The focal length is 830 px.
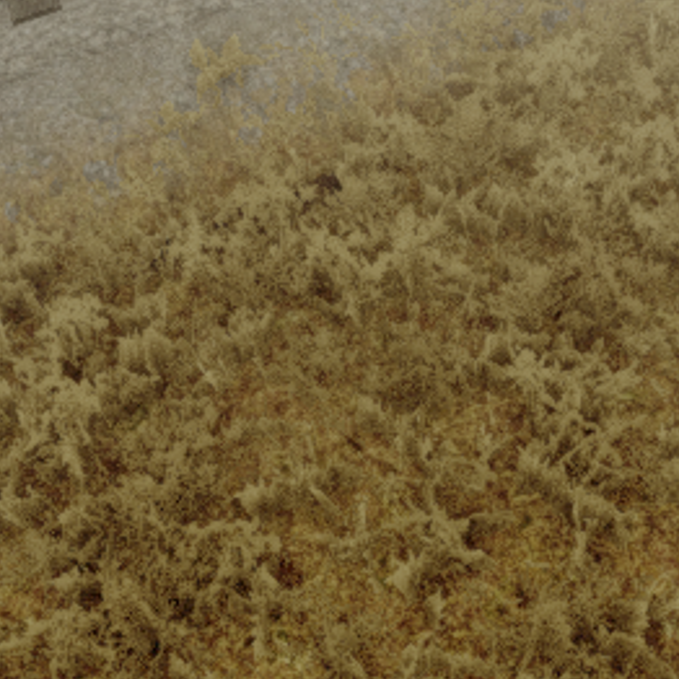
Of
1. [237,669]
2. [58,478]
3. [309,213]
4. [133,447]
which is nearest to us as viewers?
[237,669]

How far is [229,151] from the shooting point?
621 cm

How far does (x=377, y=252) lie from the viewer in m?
5.49

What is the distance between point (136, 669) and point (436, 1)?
5177 mm

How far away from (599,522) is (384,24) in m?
3.97

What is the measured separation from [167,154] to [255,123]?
2.42 feet

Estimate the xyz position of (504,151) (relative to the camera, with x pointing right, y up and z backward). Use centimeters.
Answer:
(123, 144, -622)

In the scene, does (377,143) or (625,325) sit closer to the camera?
(625,325)

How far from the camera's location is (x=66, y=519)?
4.75 metres

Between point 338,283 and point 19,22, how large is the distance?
372cm

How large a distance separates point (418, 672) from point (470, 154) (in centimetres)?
327

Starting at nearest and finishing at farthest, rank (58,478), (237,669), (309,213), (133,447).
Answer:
(237,669) → (133,447) → (58,478) → (309,213)

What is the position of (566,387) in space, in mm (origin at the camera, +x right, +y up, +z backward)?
(1255, -217, -4958)

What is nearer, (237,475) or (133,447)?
(133,447)

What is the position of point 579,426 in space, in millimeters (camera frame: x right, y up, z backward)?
(1246, -404, -4710)

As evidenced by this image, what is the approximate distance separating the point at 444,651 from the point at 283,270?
222 centimetres

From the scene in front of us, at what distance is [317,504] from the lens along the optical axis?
501cm

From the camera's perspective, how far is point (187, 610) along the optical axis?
4.76 metres

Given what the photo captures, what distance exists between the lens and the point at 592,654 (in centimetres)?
456

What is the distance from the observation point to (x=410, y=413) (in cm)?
525

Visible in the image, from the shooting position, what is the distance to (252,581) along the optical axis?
14.7ft

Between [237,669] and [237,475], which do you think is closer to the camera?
[237,669]

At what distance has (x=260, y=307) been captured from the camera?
17.8ft
